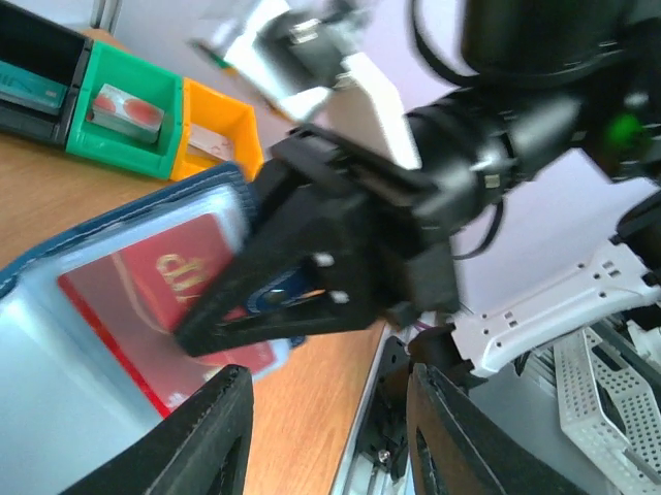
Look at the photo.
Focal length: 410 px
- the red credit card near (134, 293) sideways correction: left by 67 mm
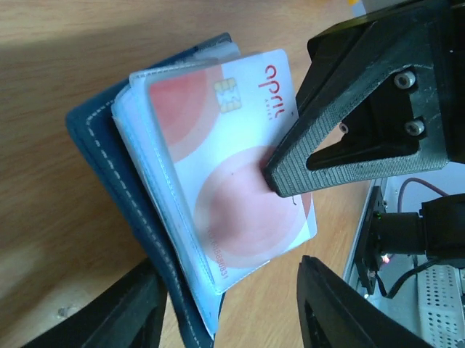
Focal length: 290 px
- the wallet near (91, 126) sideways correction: left by 35 mm
